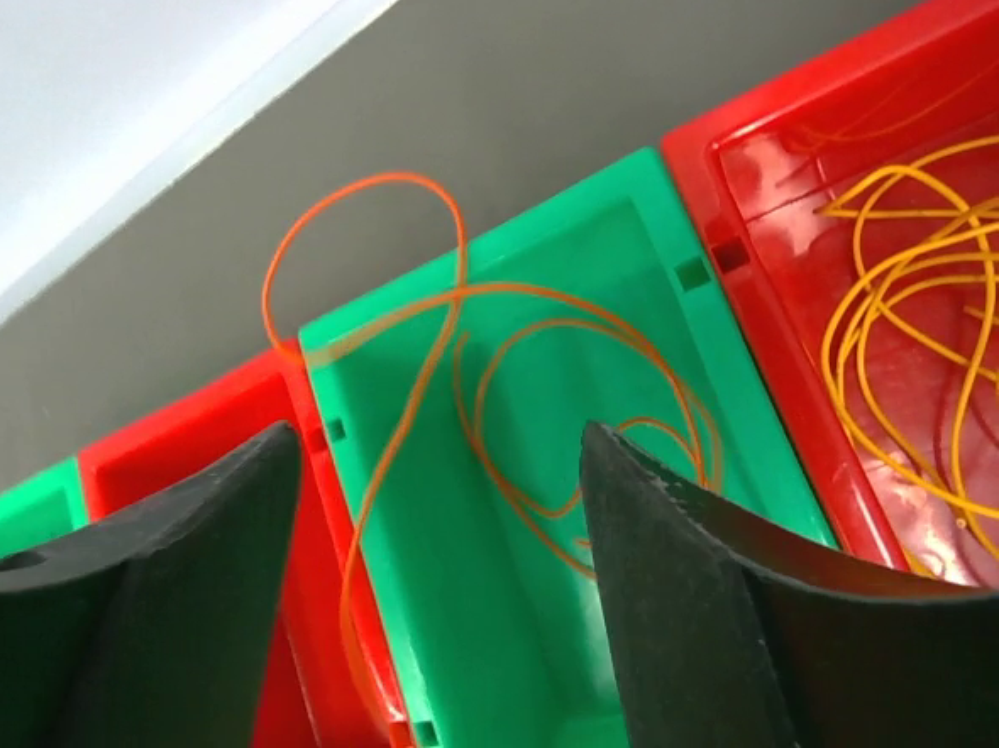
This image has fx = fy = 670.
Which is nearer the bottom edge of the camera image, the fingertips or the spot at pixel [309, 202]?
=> the fingertips
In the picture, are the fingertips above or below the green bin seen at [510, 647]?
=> above
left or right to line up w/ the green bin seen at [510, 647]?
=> right
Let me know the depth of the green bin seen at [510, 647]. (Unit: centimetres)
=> 22.8
